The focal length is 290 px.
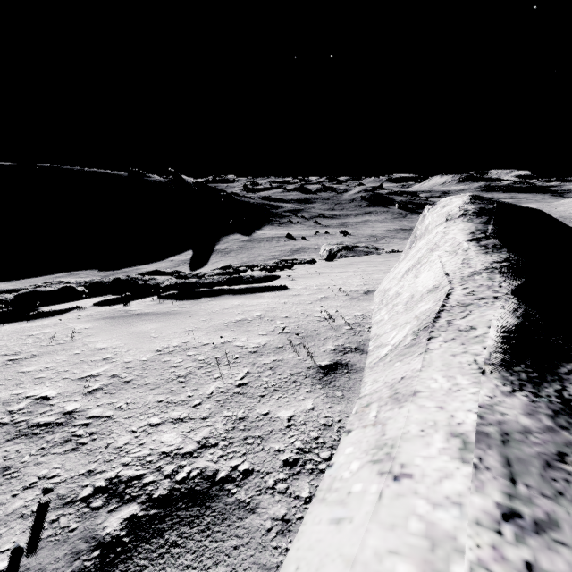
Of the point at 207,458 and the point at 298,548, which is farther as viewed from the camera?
the point at 207,458

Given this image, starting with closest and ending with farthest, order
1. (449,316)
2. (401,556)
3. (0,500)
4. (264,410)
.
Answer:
1. (401,556)
2. (0,500)
3. (264,410)
4. (449,316)

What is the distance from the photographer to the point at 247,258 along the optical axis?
5072cm

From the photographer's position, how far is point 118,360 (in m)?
2.31

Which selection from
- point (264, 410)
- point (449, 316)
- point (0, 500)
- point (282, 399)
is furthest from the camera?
point (449, 316)

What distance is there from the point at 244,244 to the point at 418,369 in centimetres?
6279

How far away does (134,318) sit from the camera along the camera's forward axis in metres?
3.58

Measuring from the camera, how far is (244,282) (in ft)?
17.5

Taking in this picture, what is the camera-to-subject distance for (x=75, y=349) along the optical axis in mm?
2545

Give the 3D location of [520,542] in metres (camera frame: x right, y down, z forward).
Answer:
(0.64, 0.70, 0.78)

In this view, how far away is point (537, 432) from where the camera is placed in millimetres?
1149

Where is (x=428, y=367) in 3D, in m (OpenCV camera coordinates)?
(0.83, 0.48, 1.67)

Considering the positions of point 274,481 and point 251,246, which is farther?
point 251,246

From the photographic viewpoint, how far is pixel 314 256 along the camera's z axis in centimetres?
4716

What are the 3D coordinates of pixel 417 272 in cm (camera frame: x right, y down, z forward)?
(157, -16, 340)

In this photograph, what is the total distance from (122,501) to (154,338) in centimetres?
181

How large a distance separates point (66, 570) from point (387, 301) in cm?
323

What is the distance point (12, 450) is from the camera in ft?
4.51

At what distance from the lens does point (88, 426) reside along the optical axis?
1539 mm

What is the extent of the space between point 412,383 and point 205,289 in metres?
4.86

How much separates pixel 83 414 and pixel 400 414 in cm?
174

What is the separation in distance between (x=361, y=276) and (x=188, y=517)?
21.6ft

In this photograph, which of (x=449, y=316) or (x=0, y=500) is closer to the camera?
(x=0, y=500)
